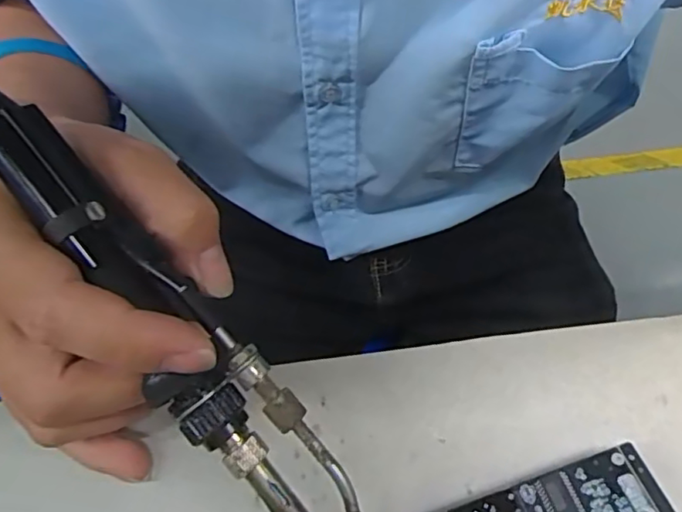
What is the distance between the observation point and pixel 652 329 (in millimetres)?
237

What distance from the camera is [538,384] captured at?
23.3 centimetres

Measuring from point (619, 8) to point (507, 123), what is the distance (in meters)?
0.09

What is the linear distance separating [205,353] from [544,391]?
0.442ft

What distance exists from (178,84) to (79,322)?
7.75 inches

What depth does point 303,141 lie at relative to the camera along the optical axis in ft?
1.16

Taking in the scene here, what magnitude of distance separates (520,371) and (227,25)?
0.21 meters

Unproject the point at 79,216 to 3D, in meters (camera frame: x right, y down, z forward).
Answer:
(-0.081, -0.013, 0.190)

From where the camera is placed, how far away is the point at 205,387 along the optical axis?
0.614 feet

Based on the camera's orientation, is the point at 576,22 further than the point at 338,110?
No

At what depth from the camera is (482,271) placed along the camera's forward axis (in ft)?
1.45

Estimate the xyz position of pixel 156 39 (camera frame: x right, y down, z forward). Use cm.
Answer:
(-9.4, -11.3, 29.9)

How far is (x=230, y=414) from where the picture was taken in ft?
0.62

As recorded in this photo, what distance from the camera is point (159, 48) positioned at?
1.001 feet

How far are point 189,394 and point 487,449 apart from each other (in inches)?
4.53

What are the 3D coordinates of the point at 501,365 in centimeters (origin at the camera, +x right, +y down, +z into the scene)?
(6.7, 4.4, 23.9)

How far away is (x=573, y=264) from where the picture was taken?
17.84 inches

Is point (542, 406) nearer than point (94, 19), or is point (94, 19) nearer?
point (542, 406)

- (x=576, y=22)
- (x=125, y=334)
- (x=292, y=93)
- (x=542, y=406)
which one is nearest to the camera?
(x=125, y=334)

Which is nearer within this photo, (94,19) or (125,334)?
(125,334)

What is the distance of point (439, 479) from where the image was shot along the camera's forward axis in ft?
0.74

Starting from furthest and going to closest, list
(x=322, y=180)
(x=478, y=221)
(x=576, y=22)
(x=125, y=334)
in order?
(x=478, y=221) → (x=322, y=180) → (x=576, y=22) → (x=125, y=334)

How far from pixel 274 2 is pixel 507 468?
224 mm
